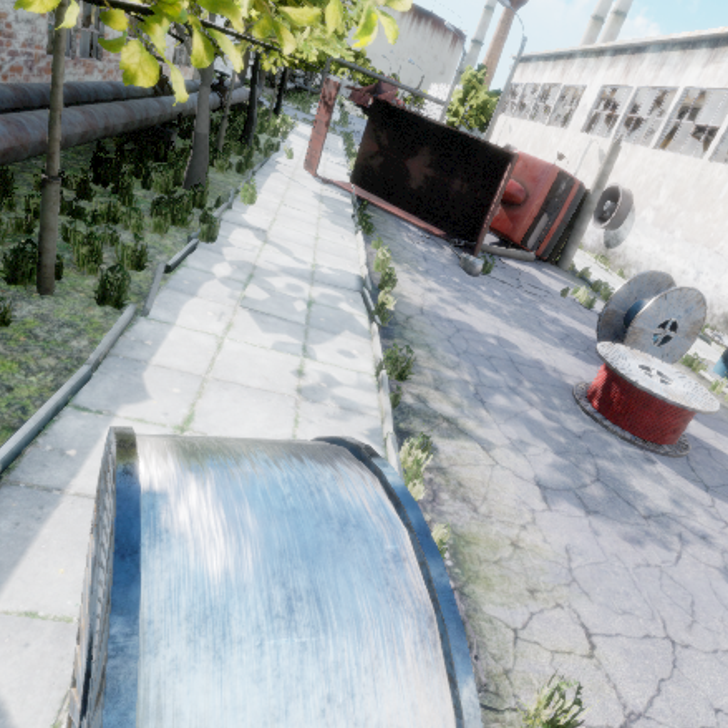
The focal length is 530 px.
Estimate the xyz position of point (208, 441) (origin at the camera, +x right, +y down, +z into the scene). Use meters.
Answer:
(-0.55, 0.28, 1.96)

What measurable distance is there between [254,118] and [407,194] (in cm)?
561

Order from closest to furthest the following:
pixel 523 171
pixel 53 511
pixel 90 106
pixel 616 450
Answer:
1. pixel 53 511
2. pixel 616 450
3. pixel 90 106
4. pixel 523 171

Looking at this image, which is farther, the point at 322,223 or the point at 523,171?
the point at 523,171

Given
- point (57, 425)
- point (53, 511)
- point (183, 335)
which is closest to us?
point (53, 511)

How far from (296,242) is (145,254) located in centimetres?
421

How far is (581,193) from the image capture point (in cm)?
1832

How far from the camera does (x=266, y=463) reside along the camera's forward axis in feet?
5.99

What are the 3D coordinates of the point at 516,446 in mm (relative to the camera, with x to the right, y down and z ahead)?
(1974, 1063, 6639)

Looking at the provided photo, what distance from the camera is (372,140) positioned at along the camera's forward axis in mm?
18885

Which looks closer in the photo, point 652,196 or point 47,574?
point 47,574

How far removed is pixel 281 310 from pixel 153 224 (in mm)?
2865

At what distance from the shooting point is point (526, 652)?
3920mm

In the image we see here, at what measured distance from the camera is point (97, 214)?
864 centimetres

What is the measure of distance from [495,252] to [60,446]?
15.1 metres

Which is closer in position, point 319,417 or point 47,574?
point 47,574

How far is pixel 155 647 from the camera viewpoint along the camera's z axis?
3.94 ft

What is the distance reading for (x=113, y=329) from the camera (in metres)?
5.92

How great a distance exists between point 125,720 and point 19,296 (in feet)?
20.5

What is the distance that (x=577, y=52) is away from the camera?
33.1 meters

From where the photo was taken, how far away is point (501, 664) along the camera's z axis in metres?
3.75

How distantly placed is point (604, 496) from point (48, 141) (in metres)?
7.22

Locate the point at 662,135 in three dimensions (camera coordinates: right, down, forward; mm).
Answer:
(13463, -10294, 22825)
